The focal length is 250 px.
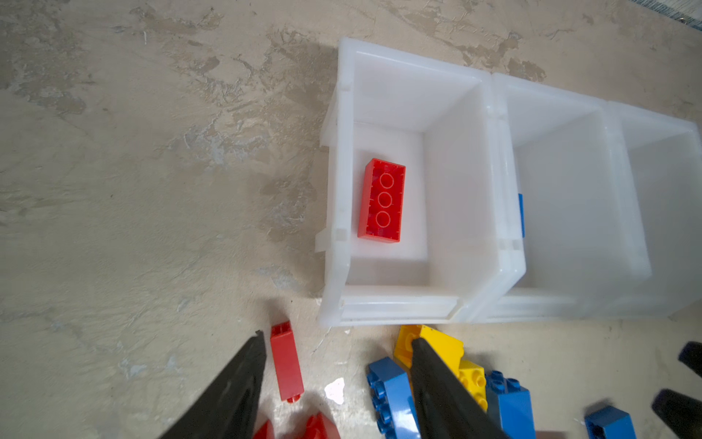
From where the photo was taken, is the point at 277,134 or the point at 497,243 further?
the point at 277,134

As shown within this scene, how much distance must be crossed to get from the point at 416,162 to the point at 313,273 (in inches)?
5.57

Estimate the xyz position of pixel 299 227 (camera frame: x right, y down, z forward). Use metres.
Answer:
(-0.034, 0.012, 0.213)

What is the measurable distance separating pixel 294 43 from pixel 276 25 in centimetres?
2.4

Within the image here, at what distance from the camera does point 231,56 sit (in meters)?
0.228

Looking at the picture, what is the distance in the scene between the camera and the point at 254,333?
190mm

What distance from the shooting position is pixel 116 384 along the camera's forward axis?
165 mm

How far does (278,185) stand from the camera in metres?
0.215

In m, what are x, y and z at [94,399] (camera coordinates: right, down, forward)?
(-0.160, 0.115, 0.161)

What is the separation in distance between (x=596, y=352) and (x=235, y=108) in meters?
0.433

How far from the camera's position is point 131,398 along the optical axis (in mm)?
165

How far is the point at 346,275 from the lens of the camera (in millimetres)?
141

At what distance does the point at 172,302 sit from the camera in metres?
0.181

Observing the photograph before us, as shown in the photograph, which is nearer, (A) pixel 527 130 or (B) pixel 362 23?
(A) pixel 527 130

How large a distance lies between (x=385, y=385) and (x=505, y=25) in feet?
1.389

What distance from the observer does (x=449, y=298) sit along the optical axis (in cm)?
18.4

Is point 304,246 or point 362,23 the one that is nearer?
point 304,246

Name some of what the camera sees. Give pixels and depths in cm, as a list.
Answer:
- long red brick (381, 200): 21.5 cm
